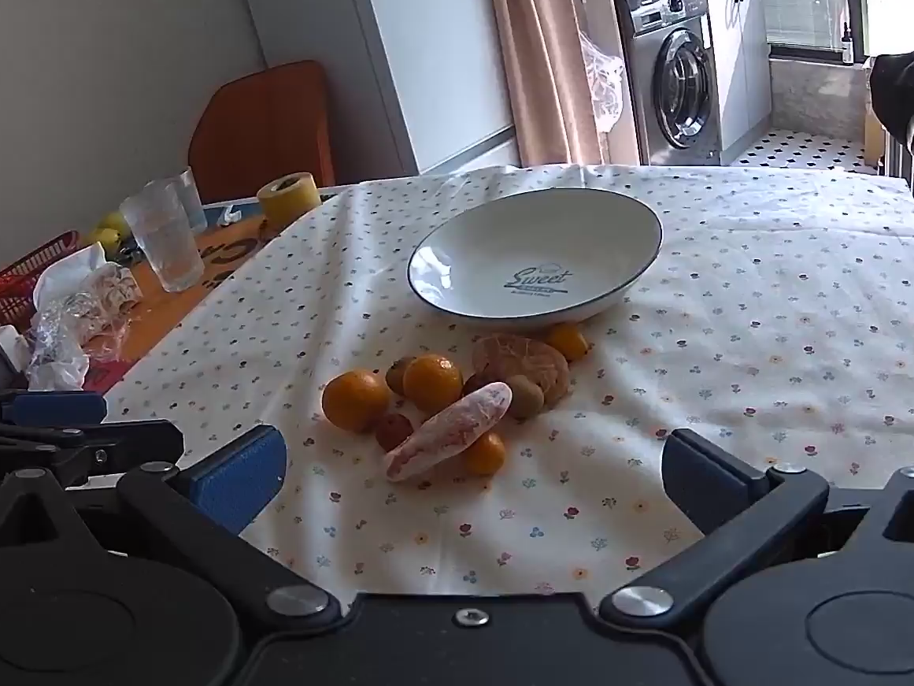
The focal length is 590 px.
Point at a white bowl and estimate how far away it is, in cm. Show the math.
Position in the image: (539, 258)
Opposite edges: (408, 280), (661, 238)
Size in pixels = sqrt((661 - 408)^2 + (280 - 238)^2) = 256 px
Actual size ≈ 20.1 cm
Depth = focal length * actual size / size in pixels = 590 * 20.1 / 256 = 46.3 cm
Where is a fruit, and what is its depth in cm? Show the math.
Position in the image: (356, 397)
Opposite edges: (324, 389), (386, 410)
Size in pixels = sqrt((386 - 324)^2 + (410 - 389)^2) = 65 px
Actual size ≈ 4.3 cm
Depth = focal length * actual size / size in pixels = 590 * 4.3 / 65 = 39.0 cm
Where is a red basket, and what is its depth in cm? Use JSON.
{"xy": [10, 305], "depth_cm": 64.1}
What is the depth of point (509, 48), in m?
1.340
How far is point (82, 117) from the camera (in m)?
1.169
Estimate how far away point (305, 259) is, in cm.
63.6
